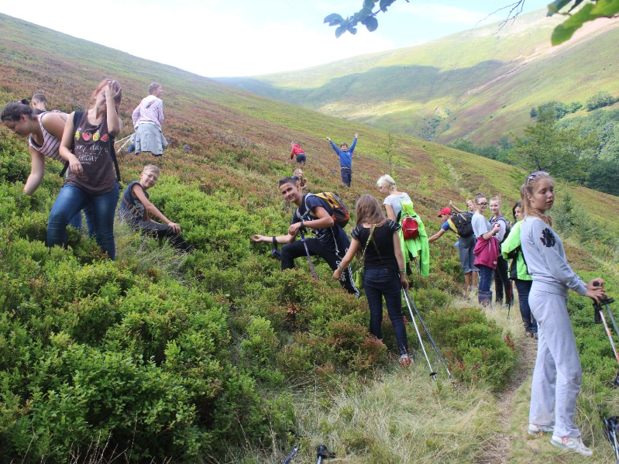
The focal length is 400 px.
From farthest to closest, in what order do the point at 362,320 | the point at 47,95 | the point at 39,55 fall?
the point at 39,55, the point at 47,95, the point at 362,320

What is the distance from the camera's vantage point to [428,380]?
4.90 metres

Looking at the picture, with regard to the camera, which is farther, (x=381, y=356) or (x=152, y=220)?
(x=152, y=220)

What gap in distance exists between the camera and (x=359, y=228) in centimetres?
529

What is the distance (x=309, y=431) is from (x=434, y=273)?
604cm

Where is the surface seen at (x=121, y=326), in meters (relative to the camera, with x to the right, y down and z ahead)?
(-1.77, 0.89, 3.78)

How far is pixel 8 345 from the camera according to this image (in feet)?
10.5

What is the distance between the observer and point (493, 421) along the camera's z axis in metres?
4.26

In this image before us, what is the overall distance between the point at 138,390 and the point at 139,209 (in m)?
4.33

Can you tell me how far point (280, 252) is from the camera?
25.9ft

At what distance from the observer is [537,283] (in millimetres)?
3797

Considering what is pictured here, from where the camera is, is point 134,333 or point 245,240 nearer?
point 134,333

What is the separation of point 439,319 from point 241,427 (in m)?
3.86

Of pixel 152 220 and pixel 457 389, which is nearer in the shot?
pixel 457 389

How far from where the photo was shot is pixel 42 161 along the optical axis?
17.1 feet

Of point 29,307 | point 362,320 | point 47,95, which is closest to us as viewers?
point 29,307

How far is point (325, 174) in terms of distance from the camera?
18.4m

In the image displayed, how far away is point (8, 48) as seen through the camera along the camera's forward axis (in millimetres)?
31820

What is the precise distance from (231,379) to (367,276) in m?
2.32

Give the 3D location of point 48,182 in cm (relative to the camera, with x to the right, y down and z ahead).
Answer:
(-468, -89, 722)

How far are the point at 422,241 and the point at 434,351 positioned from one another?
2.32m

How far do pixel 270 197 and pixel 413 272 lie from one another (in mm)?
4404

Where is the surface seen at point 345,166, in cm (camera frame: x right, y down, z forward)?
(152, -278, 1715)
